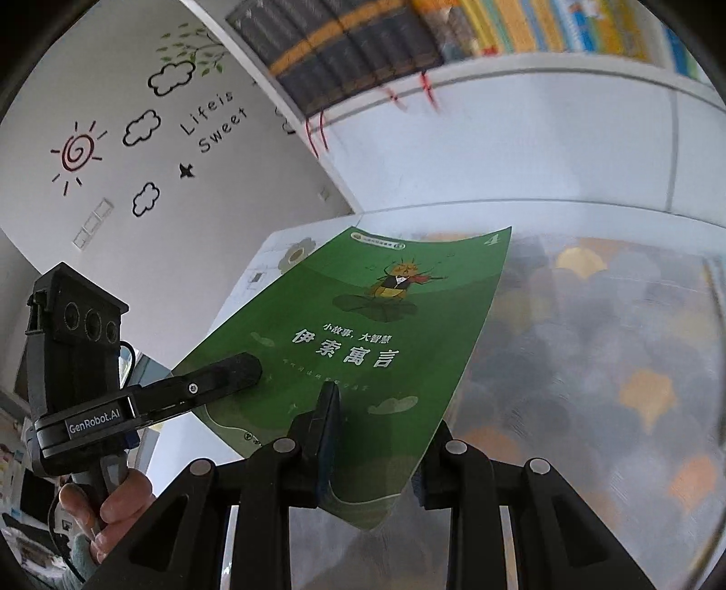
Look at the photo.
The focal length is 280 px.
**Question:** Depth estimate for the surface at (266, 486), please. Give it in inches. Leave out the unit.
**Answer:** 2.6

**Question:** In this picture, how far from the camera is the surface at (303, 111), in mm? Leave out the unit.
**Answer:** 352

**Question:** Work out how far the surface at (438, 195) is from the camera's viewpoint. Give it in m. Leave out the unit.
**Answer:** 0.419

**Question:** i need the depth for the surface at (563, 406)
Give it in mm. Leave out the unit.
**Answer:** 191

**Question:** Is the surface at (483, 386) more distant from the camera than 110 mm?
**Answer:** yes

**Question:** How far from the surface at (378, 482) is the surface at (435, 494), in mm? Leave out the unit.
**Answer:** 31

